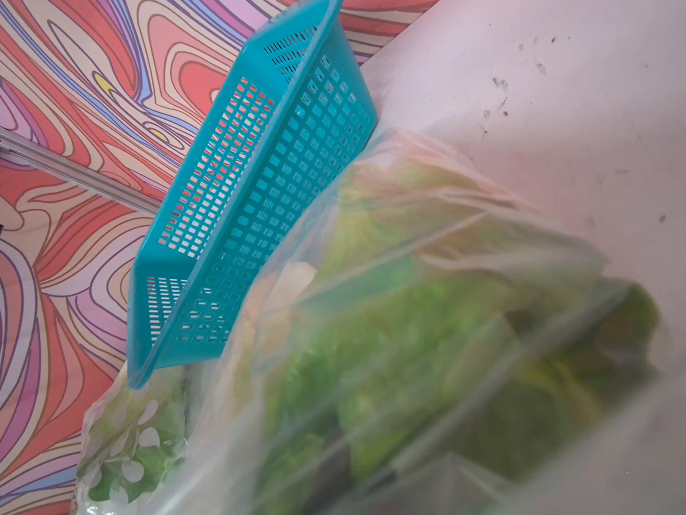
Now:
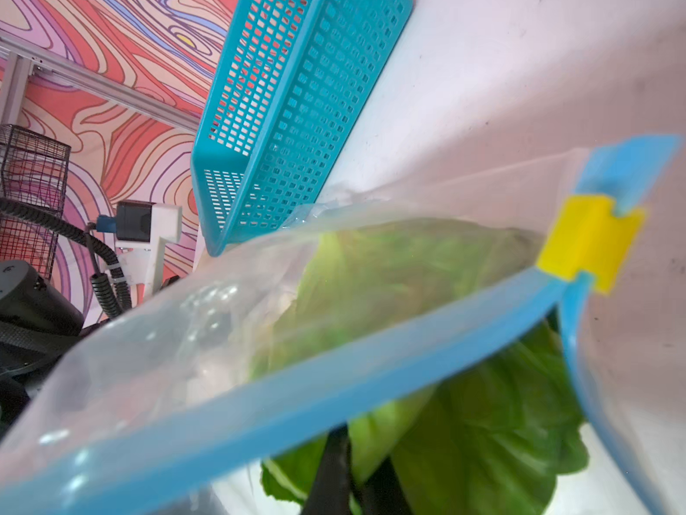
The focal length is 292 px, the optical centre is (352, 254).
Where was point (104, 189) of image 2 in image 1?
[36, 271]
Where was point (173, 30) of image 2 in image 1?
[147, 126]
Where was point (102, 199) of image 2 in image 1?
[31, 282]
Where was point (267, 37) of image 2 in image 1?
[235, 140]
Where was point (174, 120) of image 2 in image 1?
[137, 204]
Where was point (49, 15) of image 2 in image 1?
[20, 102]
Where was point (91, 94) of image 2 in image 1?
[48, 174]
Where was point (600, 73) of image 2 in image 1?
[547, 206]
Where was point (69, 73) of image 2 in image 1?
[29, 153]
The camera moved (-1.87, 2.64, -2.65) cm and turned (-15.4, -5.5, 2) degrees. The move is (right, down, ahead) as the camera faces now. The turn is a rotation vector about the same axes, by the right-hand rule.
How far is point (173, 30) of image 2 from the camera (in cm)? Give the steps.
In image 1: (147, 126)
Lens distortion: small, but non-square pixels can throw off triangulation
Depth by eye: about 54.6 cm
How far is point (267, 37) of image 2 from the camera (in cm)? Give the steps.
In image 1: (235, 140)
Lens distortion: small, but non-square pixels can throw off triangulation
Depth by eye: about 41.9 cm
